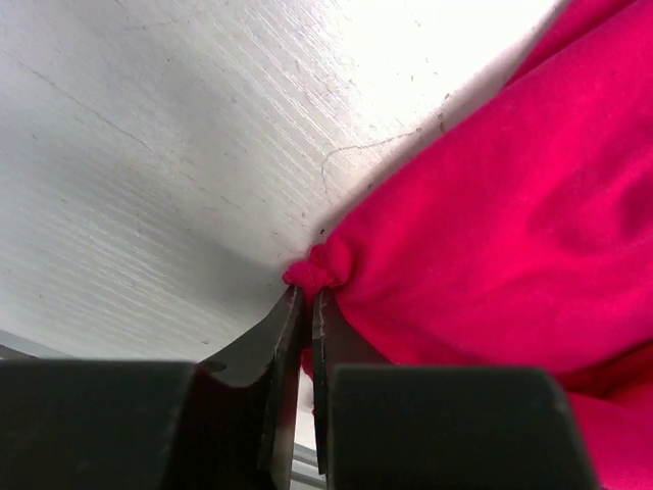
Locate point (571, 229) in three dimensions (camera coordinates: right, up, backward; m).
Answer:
(0.080, 0.007, -0.129)

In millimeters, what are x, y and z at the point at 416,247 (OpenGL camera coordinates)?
(30, 1, -132)

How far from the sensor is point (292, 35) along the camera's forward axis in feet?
0.334

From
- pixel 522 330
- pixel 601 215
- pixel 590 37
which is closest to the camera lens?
pixel 590 37

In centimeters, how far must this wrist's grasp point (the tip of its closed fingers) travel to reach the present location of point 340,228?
3.2

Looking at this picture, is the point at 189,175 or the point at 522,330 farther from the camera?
the point at 522,330

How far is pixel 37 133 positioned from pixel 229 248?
2.44 inches

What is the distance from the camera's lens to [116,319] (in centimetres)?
14.6

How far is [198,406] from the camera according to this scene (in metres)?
0.033

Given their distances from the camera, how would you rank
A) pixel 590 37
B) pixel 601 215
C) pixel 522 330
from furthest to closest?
pixel 522 330 → pixel 601 215 → pixel 590 37

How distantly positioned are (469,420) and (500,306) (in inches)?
4.92

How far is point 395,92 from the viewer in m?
0.113

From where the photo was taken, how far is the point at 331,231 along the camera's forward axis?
0.137 meters

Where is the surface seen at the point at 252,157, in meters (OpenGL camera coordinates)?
(-0.022, 0.028, -0.119)

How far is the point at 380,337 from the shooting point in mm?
149

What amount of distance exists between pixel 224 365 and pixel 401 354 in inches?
3.55

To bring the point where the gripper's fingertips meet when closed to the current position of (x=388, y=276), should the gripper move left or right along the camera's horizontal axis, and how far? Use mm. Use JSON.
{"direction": "right", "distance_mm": 27}

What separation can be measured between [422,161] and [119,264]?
10.4 centimetres

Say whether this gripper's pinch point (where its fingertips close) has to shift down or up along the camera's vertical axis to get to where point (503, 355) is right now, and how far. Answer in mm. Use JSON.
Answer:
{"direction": "down", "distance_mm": 25}

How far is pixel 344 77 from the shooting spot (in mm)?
109

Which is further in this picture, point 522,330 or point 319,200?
point 522,330

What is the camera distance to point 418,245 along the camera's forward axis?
5.18 inches

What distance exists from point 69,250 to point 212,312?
0.169ft

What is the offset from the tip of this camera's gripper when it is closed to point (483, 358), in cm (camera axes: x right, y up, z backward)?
(6.8, -2.6, -0.8)

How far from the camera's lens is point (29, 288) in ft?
0.441
